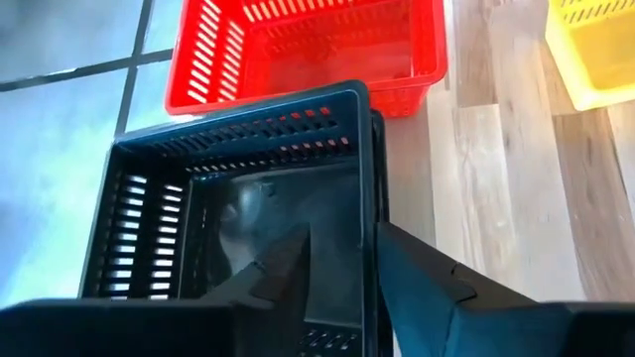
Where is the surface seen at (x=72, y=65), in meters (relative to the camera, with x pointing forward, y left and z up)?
(1.949, 1.515, 0.710)

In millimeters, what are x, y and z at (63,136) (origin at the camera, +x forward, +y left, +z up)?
(1812, 1459, 258)

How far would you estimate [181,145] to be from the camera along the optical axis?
0.19m

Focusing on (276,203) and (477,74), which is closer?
(276,203)

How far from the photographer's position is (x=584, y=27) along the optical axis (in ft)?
1.03

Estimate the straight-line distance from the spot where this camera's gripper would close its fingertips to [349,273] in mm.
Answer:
71

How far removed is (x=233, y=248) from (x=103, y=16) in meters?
2.45

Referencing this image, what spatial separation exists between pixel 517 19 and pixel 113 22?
2310 millimetres

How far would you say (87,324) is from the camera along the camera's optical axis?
34mm

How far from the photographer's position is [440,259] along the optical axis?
0.08 m

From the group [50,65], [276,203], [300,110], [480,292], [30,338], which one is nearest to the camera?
[30,338]

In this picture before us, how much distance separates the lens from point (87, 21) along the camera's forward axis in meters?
2.02

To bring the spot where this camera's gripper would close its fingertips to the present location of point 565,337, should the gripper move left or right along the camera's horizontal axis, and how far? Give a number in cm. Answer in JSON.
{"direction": "right", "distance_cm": 1.8}

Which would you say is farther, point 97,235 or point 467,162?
point 467,162

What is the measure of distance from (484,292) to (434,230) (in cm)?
26.5

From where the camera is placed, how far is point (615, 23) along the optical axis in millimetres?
307

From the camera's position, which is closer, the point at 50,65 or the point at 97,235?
the point at 97,235

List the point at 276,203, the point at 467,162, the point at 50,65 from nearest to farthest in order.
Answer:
1. the point at 276,203
2. the point at 467,162
3. the point at 50,65

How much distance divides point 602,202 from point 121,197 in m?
0.37

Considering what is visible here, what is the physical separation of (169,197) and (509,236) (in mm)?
286

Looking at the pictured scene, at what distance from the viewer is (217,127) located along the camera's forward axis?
169 millimetres

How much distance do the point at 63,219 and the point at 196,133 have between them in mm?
1947

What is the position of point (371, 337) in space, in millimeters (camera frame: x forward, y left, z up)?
(113, -18, -55)

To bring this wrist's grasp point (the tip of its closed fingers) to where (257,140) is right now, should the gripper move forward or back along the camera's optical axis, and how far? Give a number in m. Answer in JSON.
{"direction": "forward", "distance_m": 0.070}

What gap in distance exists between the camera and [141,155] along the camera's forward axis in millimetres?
194

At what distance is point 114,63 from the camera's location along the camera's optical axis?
6.056ft

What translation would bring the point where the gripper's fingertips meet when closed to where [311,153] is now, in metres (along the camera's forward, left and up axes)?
(0.079, 0.015, 0.036)
